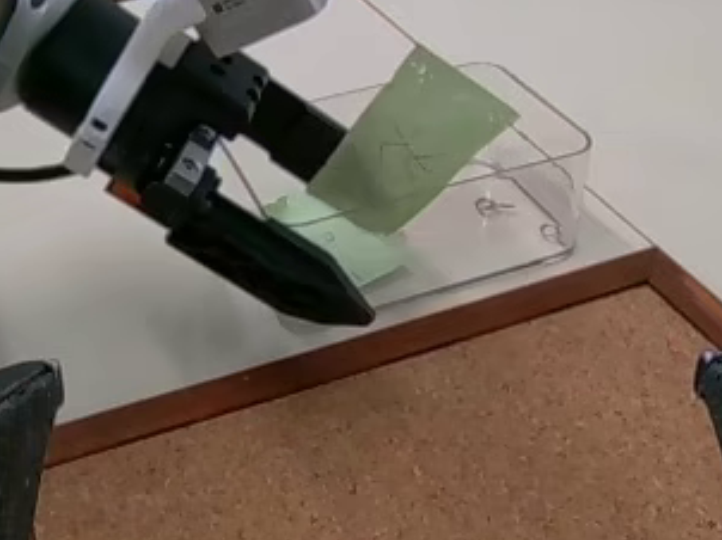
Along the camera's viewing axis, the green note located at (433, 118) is 0.343 m out.
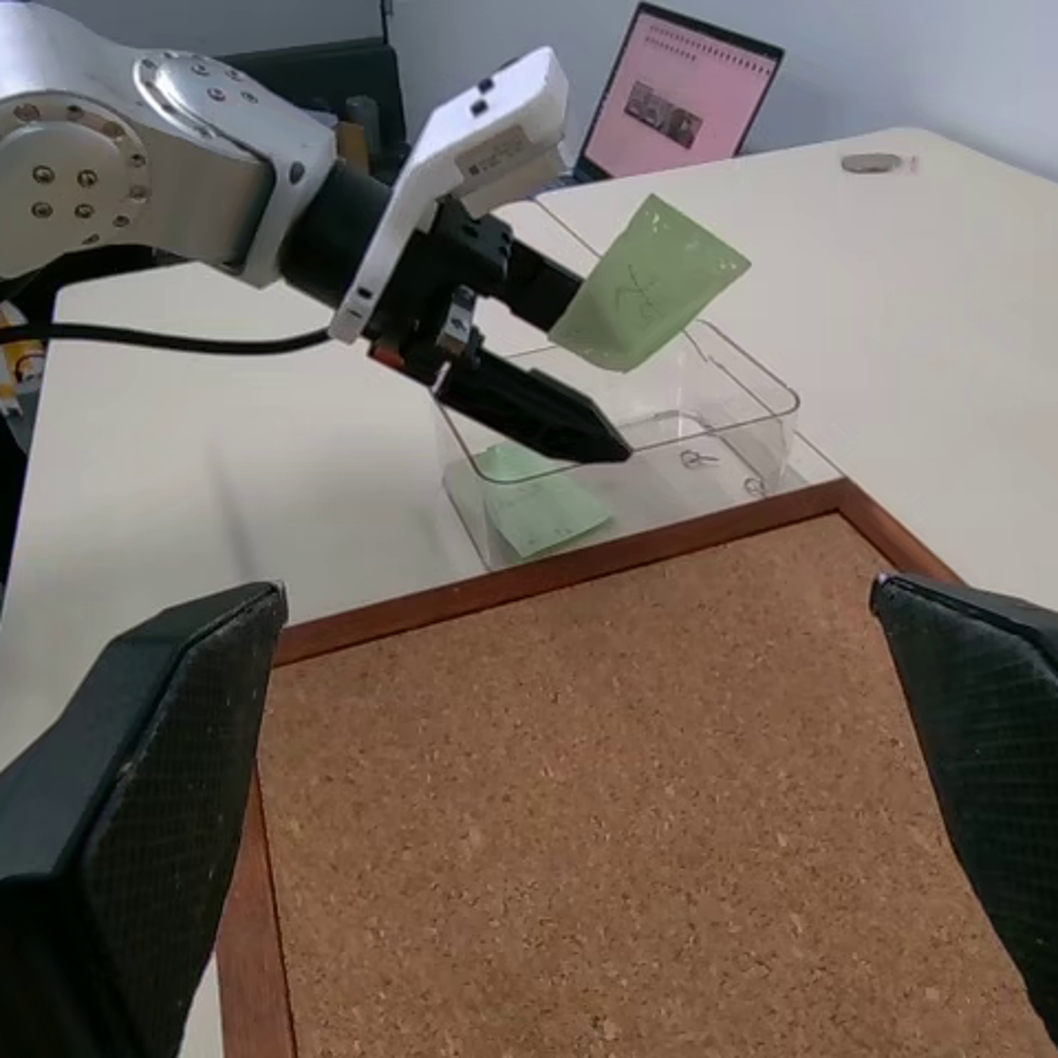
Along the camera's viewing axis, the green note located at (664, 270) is 0.332 m out.
